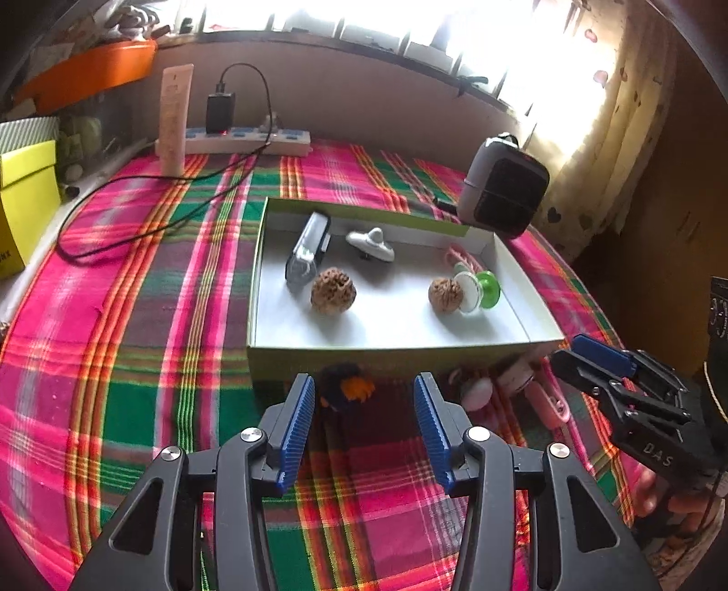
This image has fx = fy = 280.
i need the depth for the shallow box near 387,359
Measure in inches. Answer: About 5.8 in from the camera.
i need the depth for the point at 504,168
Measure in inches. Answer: About 11.2 in from the camera.
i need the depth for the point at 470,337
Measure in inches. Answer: About 8.4 in from the camera.
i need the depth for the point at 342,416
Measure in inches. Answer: About 5.8 in from the camera.
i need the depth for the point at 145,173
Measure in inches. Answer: About 10.2 in from the camera.
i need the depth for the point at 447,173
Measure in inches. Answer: About 20.7 in from the camera.
